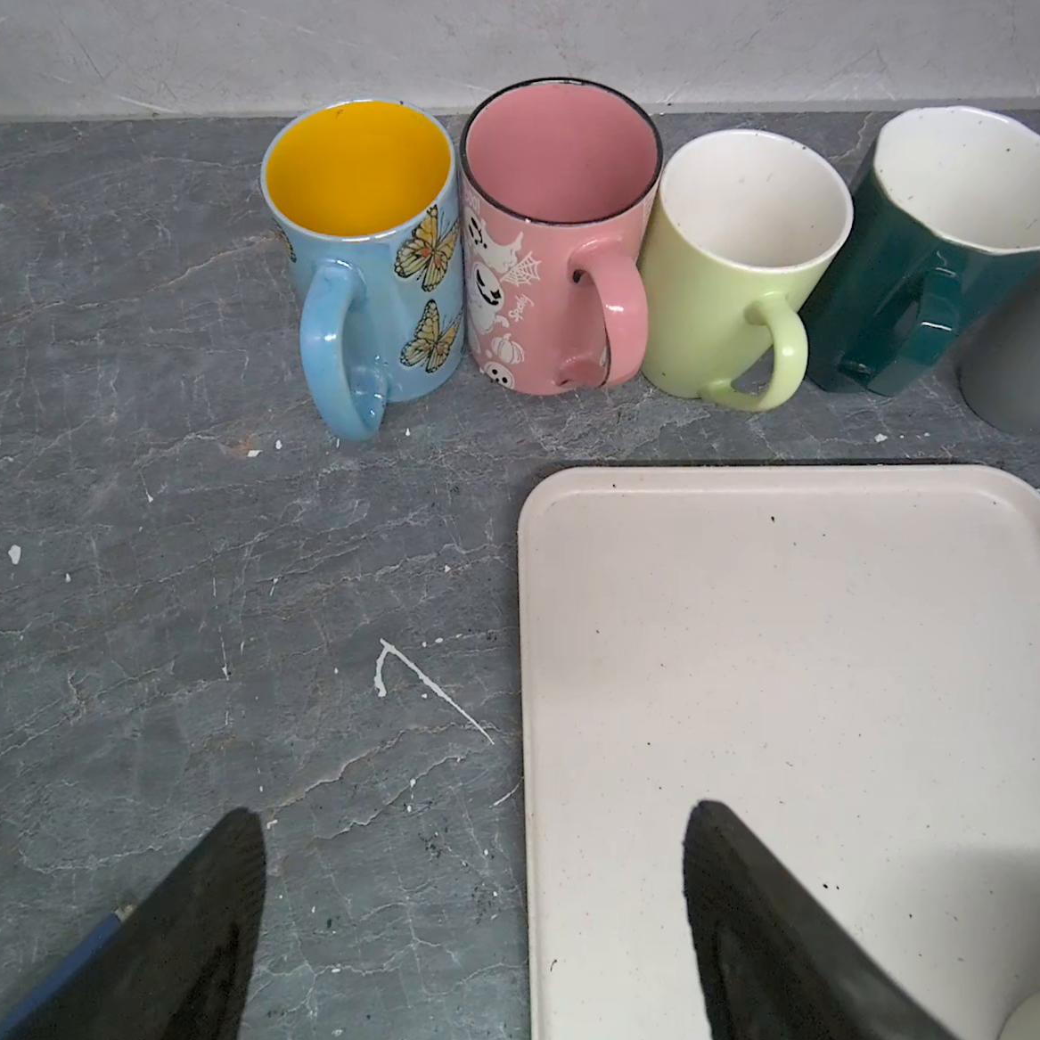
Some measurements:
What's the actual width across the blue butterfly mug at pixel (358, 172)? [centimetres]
7.6 centimetres.
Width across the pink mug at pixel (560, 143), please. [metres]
0.078 metres.
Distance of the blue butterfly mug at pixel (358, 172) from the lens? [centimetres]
29.5 centimetres.
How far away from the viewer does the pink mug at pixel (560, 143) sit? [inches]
11.4 inches.
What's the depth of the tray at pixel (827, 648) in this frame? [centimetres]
28.4 centimetres.
